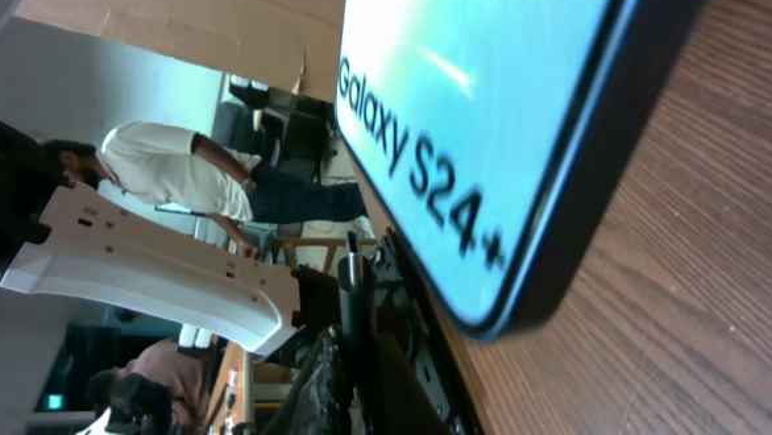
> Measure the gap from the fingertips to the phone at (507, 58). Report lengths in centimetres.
Looks like 7.3 centimetres.
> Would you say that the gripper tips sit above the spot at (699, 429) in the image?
Yes.
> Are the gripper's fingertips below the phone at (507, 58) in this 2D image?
Yes.
